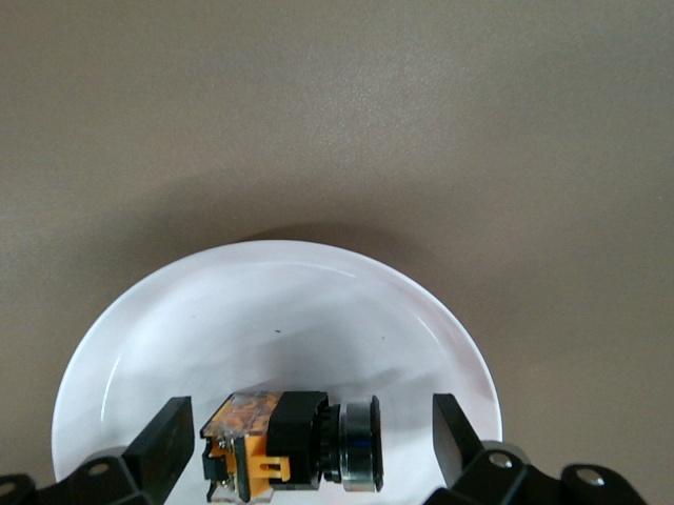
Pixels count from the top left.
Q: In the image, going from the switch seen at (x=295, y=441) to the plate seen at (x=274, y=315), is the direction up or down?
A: Up
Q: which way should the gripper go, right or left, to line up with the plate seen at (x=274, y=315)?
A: Left
